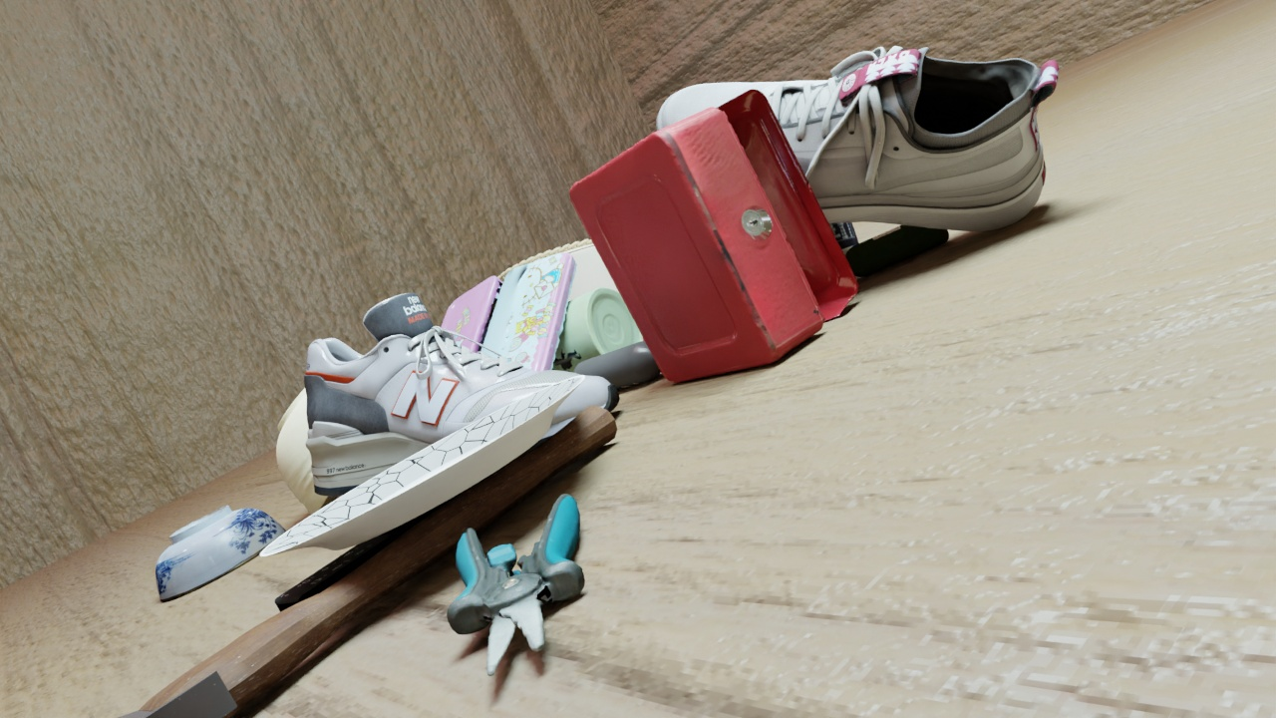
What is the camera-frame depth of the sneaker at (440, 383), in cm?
63.5
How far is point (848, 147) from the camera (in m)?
0.55
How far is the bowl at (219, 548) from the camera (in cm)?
79.7
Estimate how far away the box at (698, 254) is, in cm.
59.1
